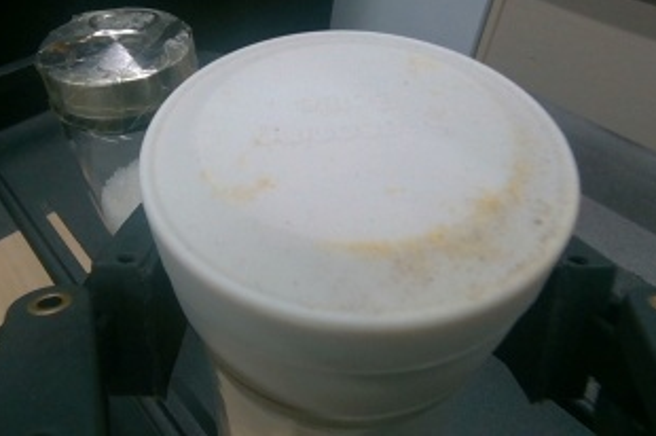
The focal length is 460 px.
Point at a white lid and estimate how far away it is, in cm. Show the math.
Pixel: (360, 191)
Edges: (140, 175), (576, 175)
Size in pixels = 576 - 140 = 436 px
Actual size ~ 6.2 cm
Depth = focal length * actual size / size in pixels = 460 * 6.2 / 436 = 6.5 cm
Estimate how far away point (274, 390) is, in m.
0.065
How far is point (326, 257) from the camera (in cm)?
5.6
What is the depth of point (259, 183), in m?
0.064
